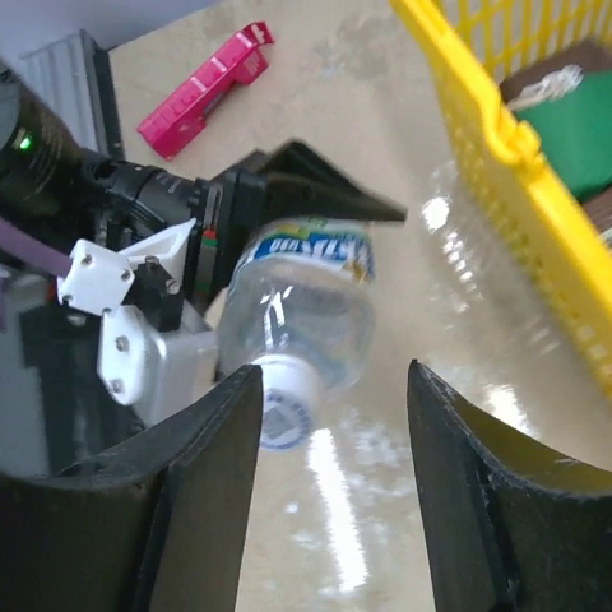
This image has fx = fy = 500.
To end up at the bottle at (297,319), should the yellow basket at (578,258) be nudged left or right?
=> left
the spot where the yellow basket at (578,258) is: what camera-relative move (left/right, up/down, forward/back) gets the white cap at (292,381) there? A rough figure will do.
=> 120 mm to the right, then 47 mm up, then 54 mm forward
